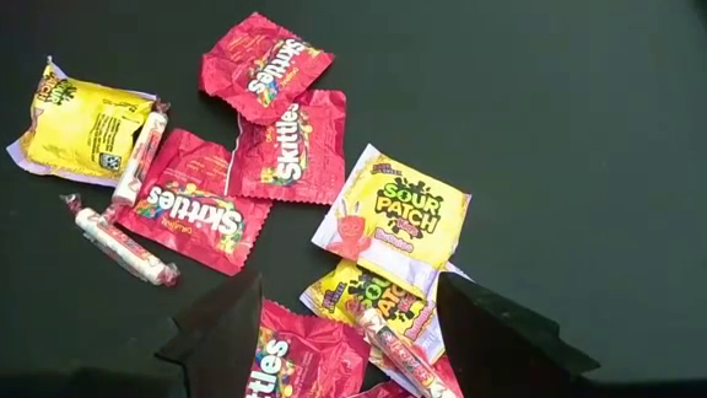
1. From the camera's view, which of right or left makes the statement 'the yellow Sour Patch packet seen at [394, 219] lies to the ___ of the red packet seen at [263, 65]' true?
right
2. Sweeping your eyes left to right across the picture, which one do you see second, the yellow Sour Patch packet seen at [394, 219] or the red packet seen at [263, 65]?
the yellow Sour Patch packet
